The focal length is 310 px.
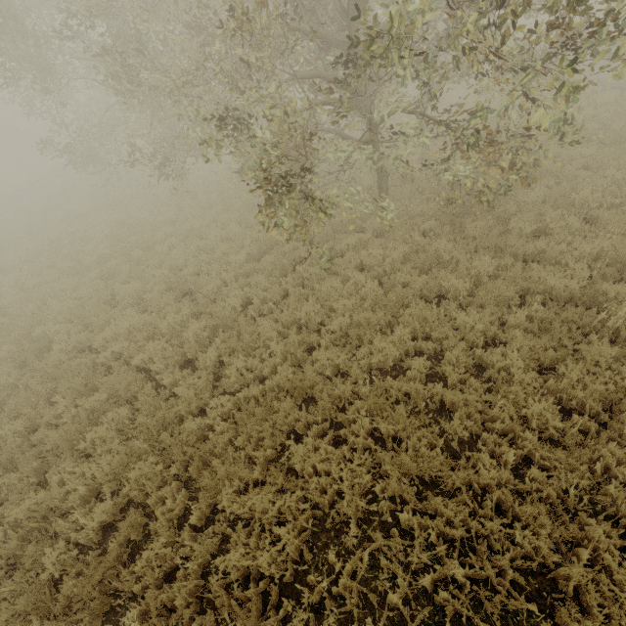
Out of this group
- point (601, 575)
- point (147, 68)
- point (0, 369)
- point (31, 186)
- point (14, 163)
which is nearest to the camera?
point (601, 575)

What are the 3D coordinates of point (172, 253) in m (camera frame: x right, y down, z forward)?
(-4.88, -2.06, 10.88)

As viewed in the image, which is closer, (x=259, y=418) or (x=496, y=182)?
(x=259, y=418)

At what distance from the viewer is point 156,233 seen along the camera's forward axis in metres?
12.2

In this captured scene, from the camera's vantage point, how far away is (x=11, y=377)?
7988 mm

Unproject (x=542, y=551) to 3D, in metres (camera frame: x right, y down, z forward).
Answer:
(2.56, 2.66, 3.50)

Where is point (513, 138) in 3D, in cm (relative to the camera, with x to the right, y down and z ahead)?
(421, -368, 659)

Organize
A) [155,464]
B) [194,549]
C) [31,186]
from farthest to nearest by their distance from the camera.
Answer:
[31,186], [155,464], [194,549]

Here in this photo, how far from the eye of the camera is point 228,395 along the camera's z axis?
6016 millimetres

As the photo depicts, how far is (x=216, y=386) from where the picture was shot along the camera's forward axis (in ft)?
21.9

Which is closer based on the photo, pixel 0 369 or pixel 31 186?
pixel 0 369

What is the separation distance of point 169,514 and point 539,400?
5.86m

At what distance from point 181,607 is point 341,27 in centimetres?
1299

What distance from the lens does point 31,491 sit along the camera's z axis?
5.43 m

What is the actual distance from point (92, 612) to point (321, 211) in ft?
22.0

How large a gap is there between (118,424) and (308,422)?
13.1ft

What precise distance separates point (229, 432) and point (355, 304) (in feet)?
11.9

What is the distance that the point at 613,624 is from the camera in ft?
9.89

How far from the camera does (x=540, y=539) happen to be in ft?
11.3

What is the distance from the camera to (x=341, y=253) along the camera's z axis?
907 centimetres

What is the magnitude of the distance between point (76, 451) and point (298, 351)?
4815 millimetres

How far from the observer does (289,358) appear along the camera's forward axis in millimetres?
6410
